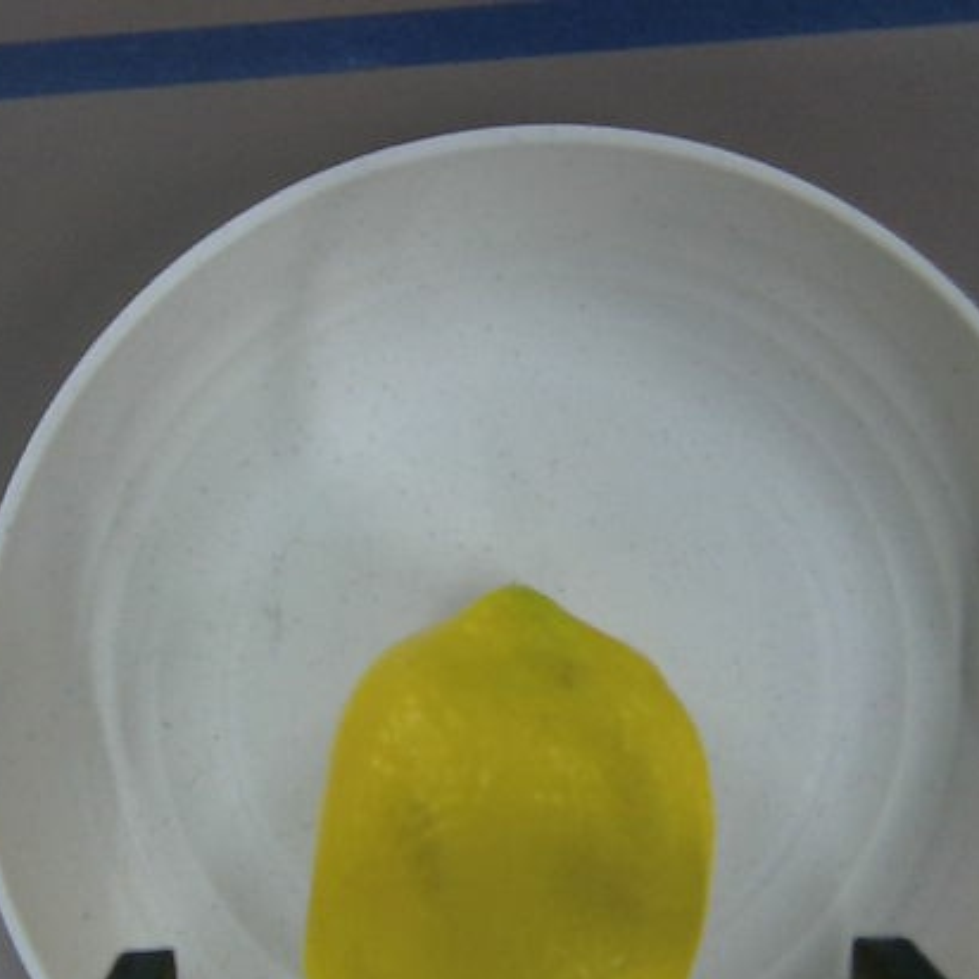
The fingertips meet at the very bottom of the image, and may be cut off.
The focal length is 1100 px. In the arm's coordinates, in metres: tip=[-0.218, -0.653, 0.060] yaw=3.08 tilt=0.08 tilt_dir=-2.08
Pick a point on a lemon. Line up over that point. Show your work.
Lemon: at (512, 866)
Where the gripper would land: (507, 971)
Offset right in the picture ≈ 0.000 m
Offset up in the picture ≈ 0.018 m
Picture right, in the arm's axes = (cos(yaw), sin(yaw)) = (cos(3.08), sin(3.08)) = (-0.998, 0.062)
Picture up, in the arm's axes = (-sin(yaw), cos(yaw)) = (-0.062, -0.998)
Move = offset right × picture right + offset up × picture up = 0.000 × (-0.998, 0.062) + 0.018 × (-0.062, -0.998) = (-0.001, -0.018) m
Goal = tip + move = (-0.218, -0.653) + (-0.001, -0.018) = (-0.219, -0.671) m
Length of the move = √((-0.001)² + (-0.018)²) = 0.018 m
Lined up to begin with (within 0.02 m)? 0.018 < 0.02, so yes
